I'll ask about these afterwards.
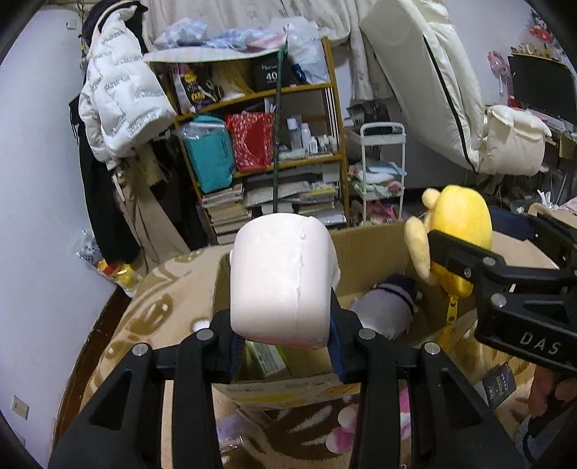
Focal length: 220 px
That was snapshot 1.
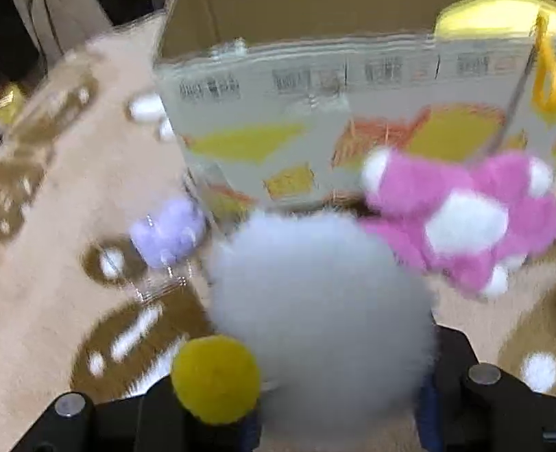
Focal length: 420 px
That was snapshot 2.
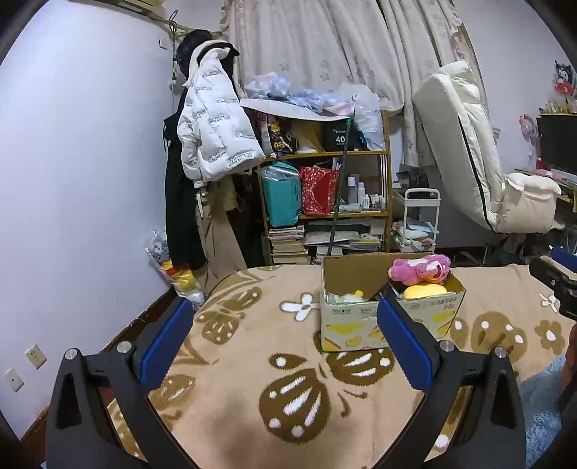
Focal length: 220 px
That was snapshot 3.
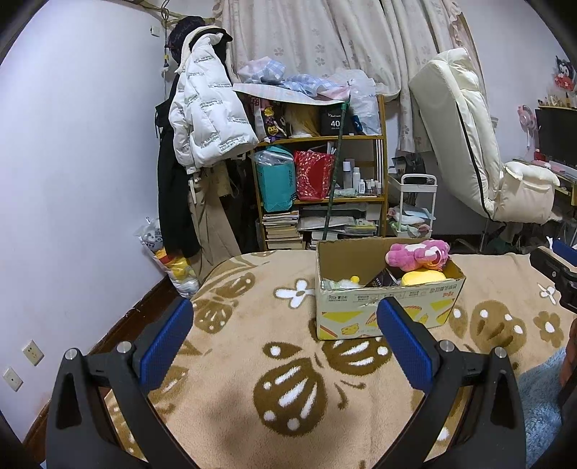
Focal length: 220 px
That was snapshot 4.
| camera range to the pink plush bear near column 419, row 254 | 31.6 cm |
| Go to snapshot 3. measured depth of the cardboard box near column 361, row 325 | 29.7 cm |
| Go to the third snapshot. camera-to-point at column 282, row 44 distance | 104.3 cm |
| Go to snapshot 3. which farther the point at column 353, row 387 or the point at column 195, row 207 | the point at column 195, row 207 |
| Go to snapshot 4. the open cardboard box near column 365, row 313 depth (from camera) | 29.3 cm |
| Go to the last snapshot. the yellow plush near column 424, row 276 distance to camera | 31.2 cm |
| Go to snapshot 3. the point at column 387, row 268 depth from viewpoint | 41.2 cm |
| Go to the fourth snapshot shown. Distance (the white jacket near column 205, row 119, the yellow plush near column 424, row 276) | 86.3 cm |
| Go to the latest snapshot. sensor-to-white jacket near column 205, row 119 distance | 74.2 cm |
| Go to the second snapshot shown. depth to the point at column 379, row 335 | 7.7 cm |
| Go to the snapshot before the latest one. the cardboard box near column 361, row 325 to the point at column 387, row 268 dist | 16.1 cm |
